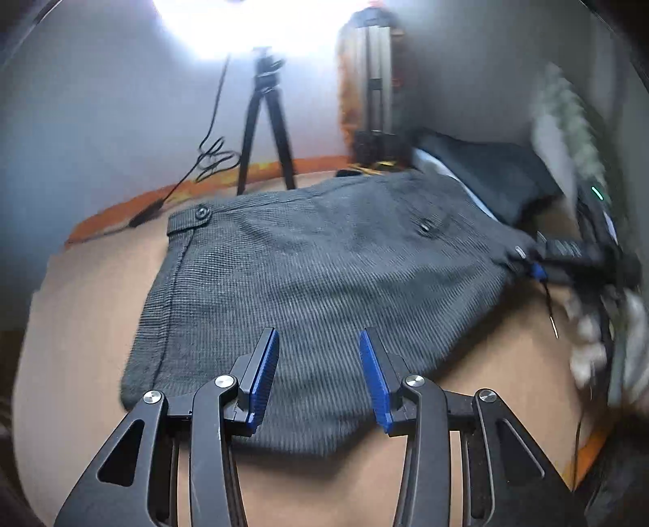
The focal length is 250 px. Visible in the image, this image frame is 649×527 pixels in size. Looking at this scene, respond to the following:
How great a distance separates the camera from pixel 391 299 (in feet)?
0.669

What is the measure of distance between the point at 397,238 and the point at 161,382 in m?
0.261

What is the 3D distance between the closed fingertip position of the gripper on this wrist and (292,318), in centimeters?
6.6

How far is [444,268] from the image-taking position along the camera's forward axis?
9.12 inches

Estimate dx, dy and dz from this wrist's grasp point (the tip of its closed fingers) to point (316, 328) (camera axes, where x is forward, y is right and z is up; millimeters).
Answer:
(55, -2, -10)

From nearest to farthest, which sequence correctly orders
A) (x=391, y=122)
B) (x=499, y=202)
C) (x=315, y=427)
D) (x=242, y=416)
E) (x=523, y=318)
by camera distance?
(x=242, y=416), (x=315, y=427), (x=523, y=318), (x=499, y=202), (x=391, y=122)

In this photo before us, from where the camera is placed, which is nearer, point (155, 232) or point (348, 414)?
point (348, 414)

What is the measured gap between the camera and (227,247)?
0.238m

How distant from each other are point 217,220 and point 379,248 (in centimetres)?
17.9

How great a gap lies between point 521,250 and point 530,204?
116 millimetres

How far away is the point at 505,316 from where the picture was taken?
0.673 feet

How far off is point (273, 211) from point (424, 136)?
0.342 metres

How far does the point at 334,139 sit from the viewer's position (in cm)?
40.7

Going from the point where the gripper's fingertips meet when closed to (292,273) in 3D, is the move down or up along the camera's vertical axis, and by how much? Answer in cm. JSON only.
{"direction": "up", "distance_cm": 3.1}

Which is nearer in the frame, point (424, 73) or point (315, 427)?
point (315, 427)

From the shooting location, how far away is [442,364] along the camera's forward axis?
0.575 ft

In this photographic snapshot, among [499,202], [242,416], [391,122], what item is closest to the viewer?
[242,416]

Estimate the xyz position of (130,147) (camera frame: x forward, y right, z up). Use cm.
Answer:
(30.0, -33.2, 21.2)

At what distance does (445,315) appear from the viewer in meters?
0.182

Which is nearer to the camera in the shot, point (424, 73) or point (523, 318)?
point (523, 318)

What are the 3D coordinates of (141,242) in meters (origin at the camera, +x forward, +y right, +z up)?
(0.279, -0.248, 0.037)

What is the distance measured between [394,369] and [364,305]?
116mm

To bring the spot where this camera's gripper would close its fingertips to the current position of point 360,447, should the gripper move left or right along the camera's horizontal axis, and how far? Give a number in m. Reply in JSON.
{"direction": "right", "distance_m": 0.028}

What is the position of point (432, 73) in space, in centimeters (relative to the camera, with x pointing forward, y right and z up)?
(33.9, 21.9, 38.3)

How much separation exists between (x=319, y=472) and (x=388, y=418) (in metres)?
0.110

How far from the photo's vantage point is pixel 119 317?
201mm

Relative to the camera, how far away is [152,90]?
247mm
